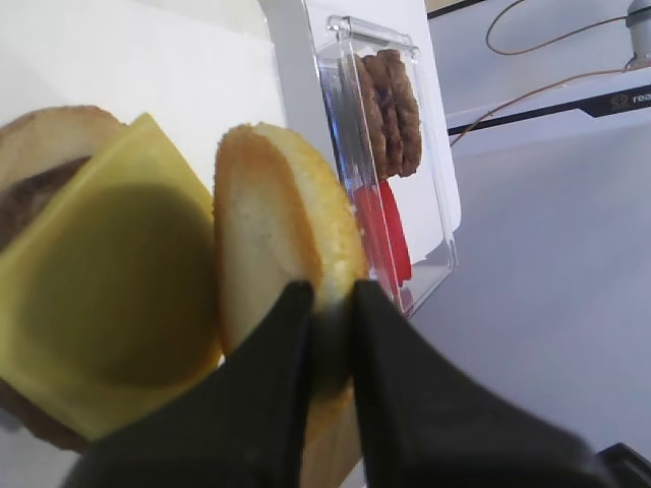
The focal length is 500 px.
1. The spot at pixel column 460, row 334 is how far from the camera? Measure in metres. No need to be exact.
1.78 metres
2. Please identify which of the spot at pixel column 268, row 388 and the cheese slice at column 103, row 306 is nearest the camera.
the spot at pixel column 268, row 388
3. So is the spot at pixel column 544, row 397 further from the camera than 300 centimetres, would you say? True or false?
false
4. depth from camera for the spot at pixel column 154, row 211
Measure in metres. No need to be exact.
0.17 metres
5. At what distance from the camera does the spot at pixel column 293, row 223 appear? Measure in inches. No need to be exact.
5 inches
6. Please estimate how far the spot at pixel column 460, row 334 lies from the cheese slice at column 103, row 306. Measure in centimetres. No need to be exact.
176 centimetres
